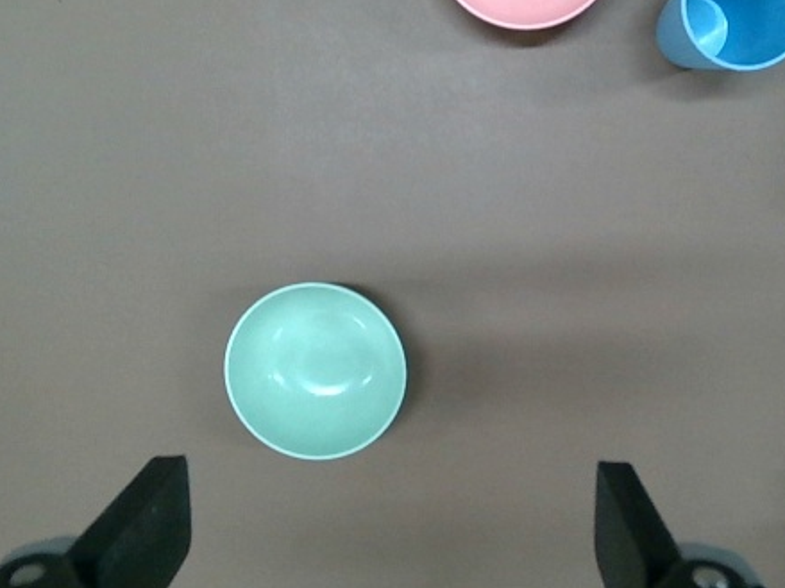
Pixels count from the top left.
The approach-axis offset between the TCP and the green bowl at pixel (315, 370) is 38.5 cm.
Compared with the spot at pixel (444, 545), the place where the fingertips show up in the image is higher.
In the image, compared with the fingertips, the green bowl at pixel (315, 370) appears higher.
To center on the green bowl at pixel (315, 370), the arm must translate left.
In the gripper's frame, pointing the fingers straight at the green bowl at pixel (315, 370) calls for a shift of 8.9 cm to the left and 10.4 cm down.
